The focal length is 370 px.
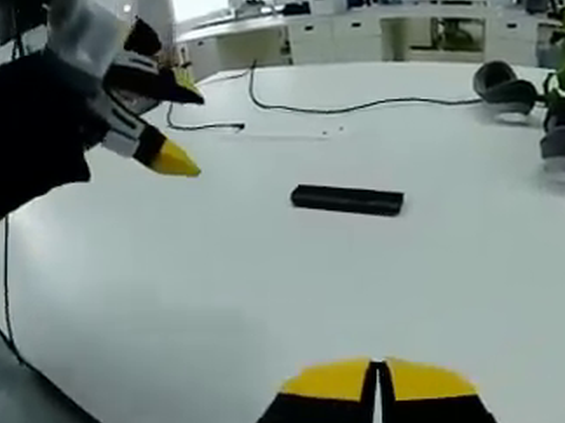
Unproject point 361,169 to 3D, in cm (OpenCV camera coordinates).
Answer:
(11.9, -6.3, 54.3)

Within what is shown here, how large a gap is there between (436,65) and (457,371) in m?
0.983

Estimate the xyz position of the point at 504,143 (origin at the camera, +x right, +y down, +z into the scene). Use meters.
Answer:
(0.364, -0.114, 0.521)

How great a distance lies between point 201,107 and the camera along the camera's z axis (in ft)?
3.333

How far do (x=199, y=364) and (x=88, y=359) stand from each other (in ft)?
0.481

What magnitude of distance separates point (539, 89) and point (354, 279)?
2.427 feet

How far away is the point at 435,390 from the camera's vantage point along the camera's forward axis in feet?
0.273

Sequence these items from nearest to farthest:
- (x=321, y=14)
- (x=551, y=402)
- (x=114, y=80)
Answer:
(x=551, y=402)
(x=114, y=80)
(x=321, y=14)

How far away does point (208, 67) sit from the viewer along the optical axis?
3200 millimetres

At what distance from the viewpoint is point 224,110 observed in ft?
3.067

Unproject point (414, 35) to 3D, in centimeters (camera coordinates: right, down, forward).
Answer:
(127.8, -183.4, 330.4)

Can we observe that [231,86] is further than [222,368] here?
Yes

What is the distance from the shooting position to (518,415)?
200mm

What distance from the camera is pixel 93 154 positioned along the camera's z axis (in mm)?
913

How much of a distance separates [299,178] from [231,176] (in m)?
0.125

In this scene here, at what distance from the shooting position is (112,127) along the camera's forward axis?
0.284 m

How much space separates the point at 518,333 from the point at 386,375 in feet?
0.787

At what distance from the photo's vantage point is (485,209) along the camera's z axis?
0.401m

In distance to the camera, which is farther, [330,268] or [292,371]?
[330,268]

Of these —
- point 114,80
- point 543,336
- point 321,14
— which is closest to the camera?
point 543,336

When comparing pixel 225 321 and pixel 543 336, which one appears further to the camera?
pixel 225 321

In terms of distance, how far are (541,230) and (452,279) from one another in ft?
0.446

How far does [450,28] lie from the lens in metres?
3.220
